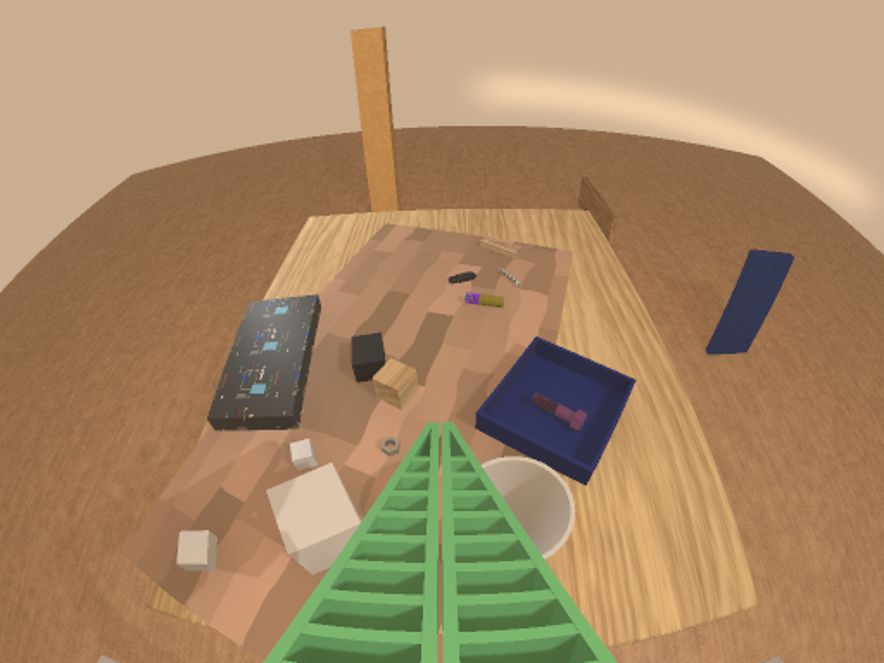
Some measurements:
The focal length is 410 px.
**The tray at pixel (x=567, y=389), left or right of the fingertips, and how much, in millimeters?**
right 135 millimeters

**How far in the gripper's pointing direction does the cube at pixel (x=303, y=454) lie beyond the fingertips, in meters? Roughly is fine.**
0.17 meters

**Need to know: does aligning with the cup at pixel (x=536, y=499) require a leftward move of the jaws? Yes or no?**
no

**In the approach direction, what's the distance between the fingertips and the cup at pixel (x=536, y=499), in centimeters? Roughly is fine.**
9 centimeters

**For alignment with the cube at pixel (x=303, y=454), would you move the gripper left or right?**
left

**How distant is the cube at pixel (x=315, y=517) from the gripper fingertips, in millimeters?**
171 millimeters

